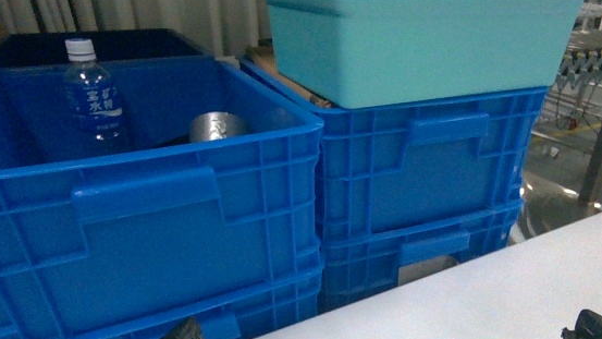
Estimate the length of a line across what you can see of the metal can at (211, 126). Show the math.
Actual size: about 6.8 cm
Edges: (190, 129), (245, 122)
Size in the image = sqrt((245 - 190)^2 + (129 - 122)^2) = 55 px
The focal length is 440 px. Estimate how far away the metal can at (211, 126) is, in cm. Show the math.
Depth = focal length * actual size / size in the image = 440 * 6.8 / 55 = 54.4 cm
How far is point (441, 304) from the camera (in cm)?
50.3
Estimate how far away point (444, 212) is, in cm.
56.9
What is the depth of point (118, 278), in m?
0.370
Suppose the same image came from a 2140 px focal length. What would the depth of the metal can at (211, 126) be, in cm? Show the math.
Depth = focal length * actual size / size in the image = 2140 * 6.8 / 55 = 264.6 cm
